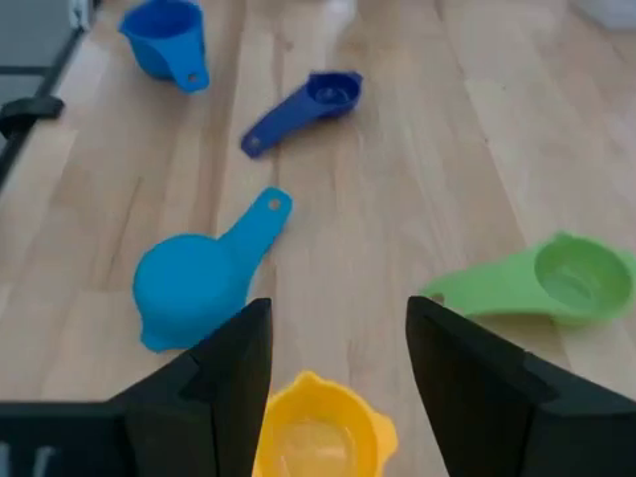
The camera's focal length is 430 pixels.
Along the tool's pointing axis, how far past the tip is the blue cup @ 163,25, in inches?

15.2 in

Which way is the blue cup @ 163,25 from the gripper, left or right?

Left

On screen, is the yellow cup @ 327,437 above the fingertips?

No

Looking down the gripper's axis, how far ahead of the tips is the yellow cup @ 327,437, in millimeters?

86 mm

